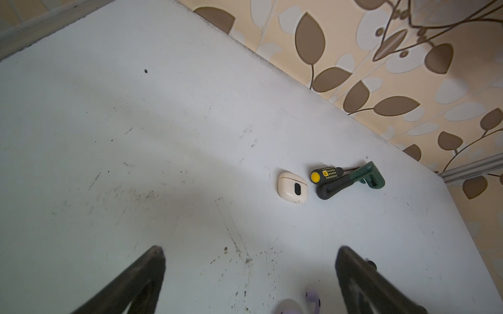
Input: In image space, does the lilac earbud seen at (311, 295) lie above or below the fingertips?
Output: below
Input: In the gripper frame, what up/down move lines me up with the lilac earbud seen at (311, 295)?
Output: down by 17.1cm
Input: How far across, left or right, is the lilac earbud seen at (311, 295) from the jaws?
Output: right by 8.2cm
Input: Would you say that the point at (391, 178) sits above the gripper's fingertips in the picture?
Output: yes
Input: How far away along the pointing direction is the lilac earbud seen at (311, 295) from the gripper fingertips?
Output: 6.9cm
